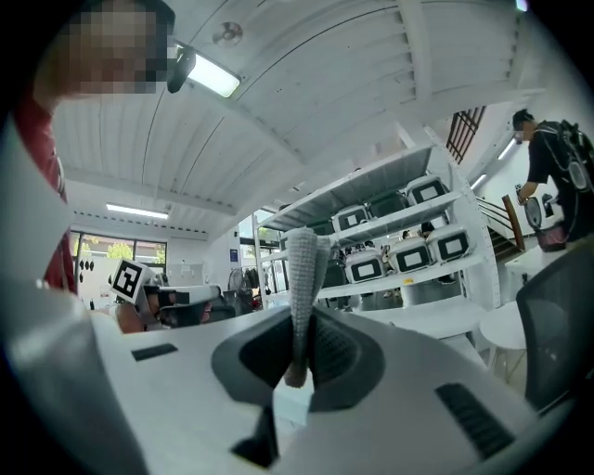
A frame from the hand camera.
Operator: Can you tell how far the spot at (372, 251) is from the camera (meters)?
Robot: 1.09 metres
Operator: Can you tell how far the cloth @ (302, 278) is from the camera (meters)?
Robot: 0.09 metres
Operator: Can you tell how far the spot at (416, 277) is from the camera (meters)?
Robot: 0.71 metres
